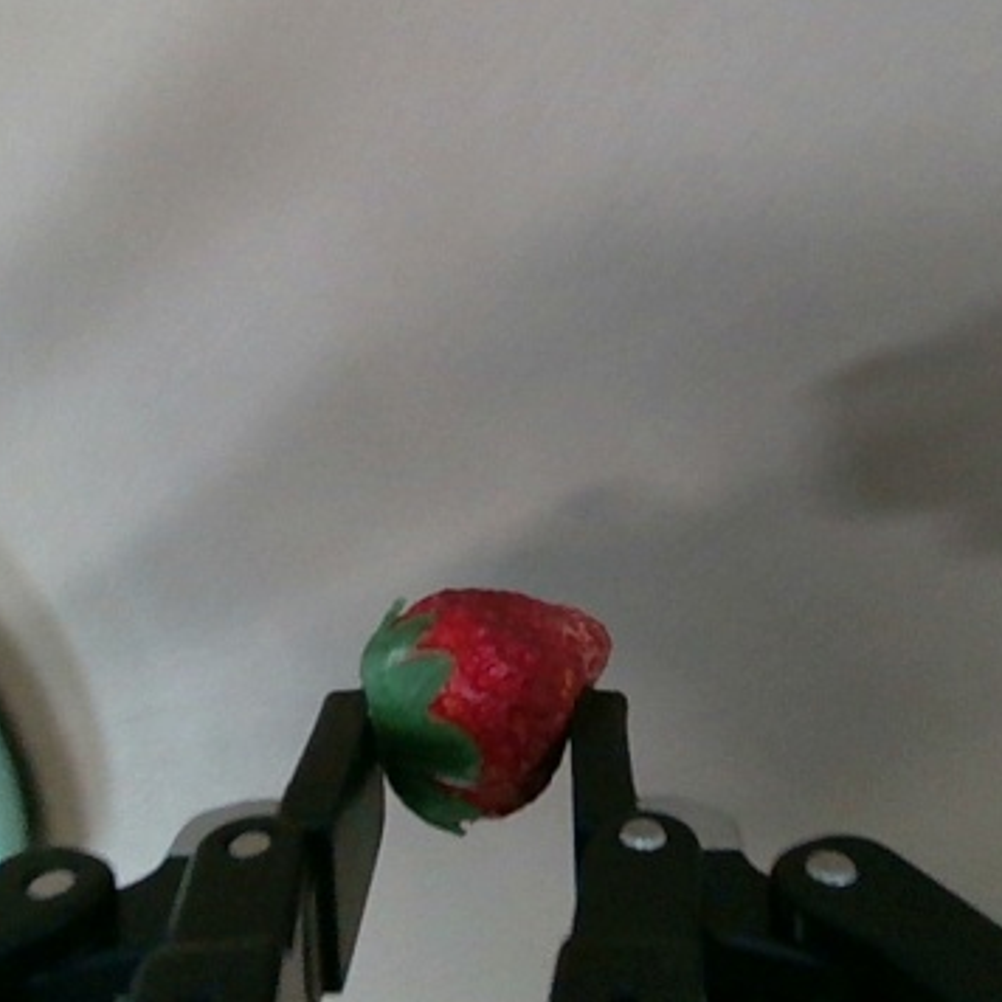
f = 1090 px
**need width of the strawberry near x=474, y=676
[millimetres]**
30 millimetres.

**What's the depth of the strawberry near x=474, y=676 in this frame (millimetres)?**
140 millimetres.

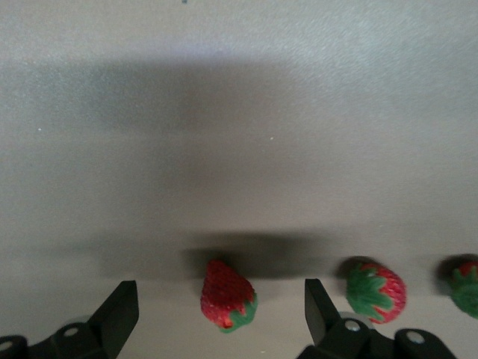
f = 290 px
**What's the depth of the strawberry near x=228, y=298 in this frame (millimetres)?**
152 millimetres.

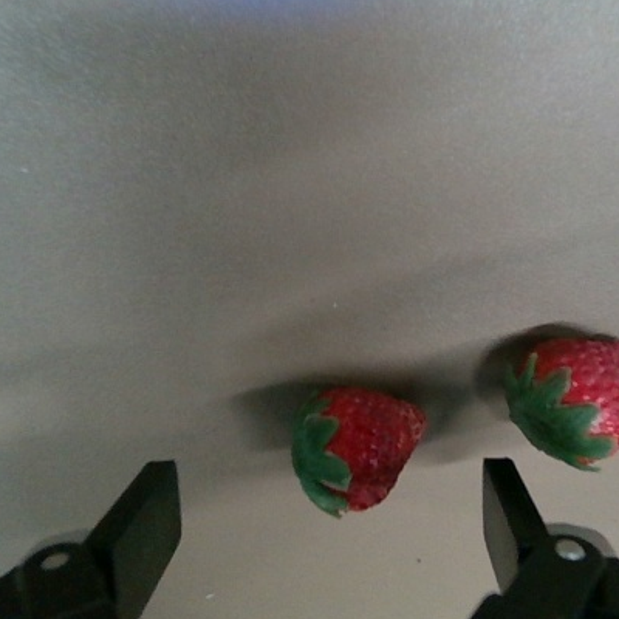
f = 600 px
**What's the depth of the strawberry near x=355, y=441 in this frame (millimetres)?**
144 millimetres.

